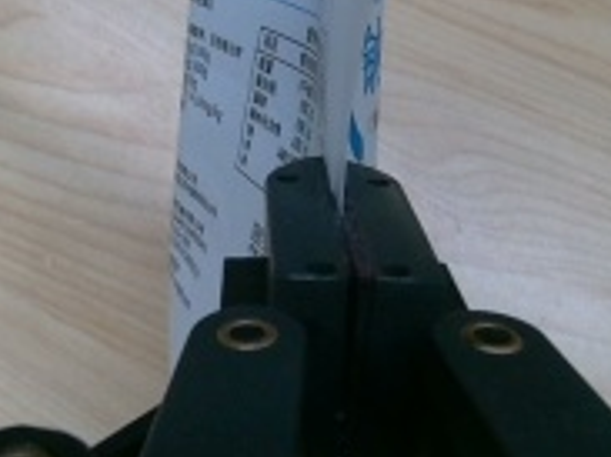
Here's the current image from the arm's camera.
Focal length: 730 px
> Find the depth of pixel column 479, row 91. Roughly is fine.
It's 25 centimeters away.
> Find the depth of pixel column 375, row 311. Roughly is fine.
It's 8 centimeters away.
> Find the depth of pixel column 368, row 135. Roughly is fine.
It's 13 centimeters away.
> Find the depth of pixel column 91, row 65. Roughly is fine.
It's 24 centimeters away.
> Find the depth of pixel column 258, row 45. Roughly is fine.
It's 13 centimeters away.
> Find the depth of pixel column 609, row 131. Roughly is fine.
It's 25 centimeters away.
